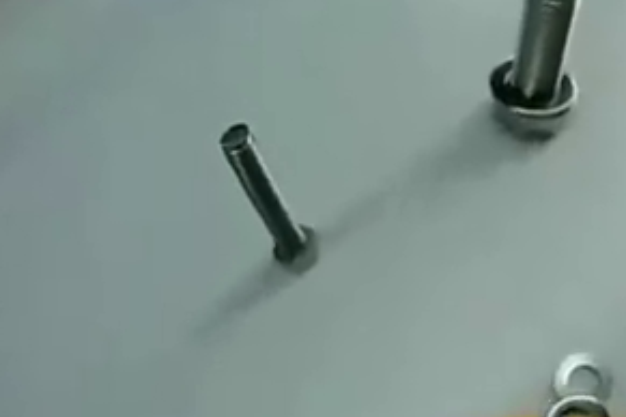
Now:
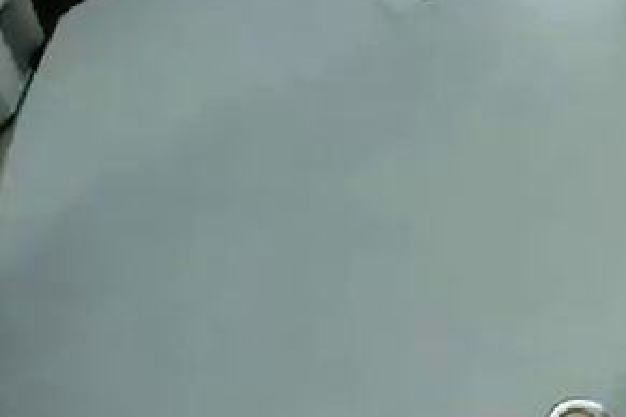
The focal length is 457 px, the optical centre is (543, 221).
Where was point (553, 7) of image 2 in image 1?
out of view
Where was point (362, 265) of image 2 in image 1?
[184, 101]
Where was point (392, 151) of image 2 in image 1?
[232, 17]
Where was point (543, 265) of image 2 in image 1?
[341, 77]
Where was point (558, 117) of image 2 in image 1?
out of view
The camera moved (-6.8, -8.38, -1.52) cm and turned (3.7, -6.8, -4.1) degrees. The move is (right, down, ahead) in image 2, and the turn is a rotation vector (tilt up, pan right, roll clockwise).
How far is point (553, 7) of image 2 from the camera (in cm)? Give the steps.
Match in image 1: out of view, so can't triangulate
Estimated depth ≈ 37.8 cm
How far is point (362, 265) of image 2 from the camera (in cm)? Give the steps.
Match in image 1: (184, 101)
Lens distortion: too large to triangulate
Estimated depth ≈ 21.4 cm
